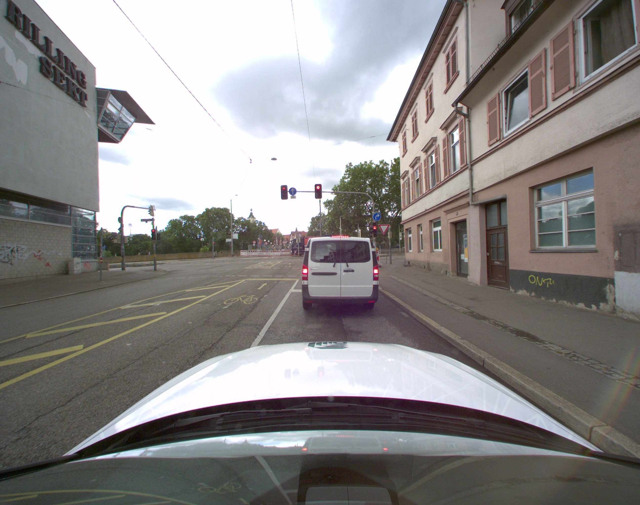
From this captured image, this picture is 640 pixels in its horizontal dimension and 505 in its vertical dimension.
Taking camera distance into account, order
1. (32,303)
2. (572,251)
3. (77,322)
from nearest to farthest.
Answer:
(77,322) → (572,251) → (32,303)

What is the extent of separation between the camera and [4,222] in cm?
1261

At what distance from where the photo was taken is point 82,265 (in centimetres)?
1778

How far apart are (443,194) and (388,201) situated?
35094 mm

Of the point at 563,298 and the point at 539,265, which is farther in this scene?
the point at 539,265

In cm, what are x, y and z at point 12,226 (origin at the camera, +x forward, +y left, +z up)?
(1302, 1695, 133)

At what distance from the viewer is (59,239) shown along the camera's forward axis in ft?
52.1

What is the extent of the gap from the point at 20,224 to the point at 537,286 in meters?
24.1

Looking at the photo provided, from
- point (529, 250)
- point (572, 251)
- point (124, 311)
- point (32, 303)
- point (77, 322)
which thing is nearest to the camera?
point (77, 322)

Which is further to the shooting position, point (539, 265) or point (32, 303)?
point (32, 303)

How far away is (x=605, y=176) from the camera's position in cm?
499

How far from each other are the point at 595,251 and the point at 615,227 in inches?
22.8

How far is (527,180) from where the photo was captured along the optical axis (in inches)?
270

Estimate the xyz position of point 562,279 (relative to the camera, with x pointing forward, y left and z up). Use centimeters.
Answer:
(592, -589, -70)

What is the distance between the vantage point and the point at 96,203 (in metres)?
18.0

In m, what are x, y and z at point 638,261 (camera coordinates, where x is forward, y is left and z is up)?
(4.49, -5.88, -0.20)

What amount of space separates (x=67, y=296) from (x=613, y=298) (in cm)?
1698

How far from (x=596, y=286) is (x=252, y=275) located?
13024mm

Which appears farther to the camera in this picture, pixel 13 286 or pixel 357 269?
pixel 13 286

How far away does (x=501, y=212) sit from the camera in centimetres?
823

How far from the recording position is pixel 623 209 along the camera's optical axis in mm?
4707

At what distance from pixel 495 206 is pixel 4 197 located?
23.4 meters

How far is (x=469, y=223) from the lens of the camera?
9671 millimetres
